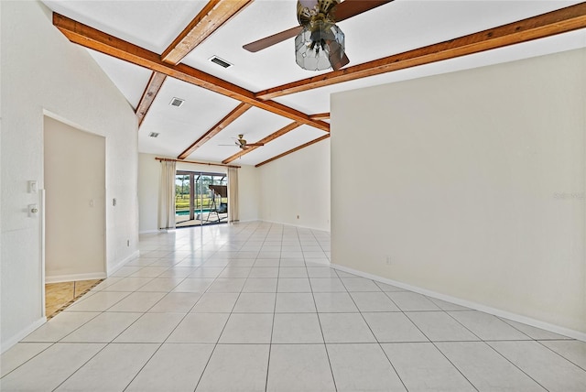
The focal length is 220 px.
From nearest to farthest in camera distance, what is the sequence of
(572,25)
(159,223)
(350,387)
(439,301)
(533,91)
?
(350,387) < (572,25) < (533,91) < (439,301) < (159,223)

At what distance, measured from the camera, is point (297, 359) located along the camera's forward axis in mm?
1692

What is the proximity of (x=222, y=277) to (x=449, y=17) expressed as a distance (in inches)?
155

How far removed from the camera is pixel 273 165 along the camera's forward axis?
29.7ft

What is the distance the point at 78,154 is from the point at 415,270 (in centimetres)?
483

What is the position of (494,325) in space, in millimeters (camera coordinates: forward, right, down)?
(2129, 1924, 1235)

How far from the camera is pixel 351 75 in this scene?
9.65ft

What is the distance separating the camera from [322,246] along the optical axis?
518 centimetres

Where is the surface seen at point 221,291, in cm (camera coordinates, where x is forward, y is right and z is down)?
(285, -92, 122)

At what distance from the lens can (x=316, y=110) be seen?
15.5ft

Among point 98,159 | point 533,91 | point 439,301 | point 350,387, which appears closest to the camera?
point 350,387

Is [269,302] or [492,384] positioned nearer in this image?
[492,384]

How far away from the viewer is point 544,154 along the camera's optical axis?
208 centimetres

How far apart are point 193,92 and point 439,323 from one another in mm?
4589

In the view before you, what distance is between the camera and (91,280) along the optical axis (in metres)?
3.17

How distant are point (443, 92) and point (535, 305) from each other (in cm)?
237

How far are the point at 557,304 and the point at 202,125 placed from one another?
242 inches

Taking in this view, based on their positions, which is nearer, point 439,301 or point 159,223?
point 439,301

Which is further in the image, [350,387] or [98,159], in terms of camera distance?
[98,159]

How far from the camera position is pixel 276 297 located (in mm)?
2695

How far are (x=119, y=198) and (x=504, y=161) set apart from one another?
526 cm

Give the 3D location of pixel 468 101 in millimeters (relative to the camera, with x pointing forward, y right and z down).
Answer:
(2469, 1938, -1048)

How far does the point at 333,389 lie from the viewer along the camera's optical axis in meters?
1.44
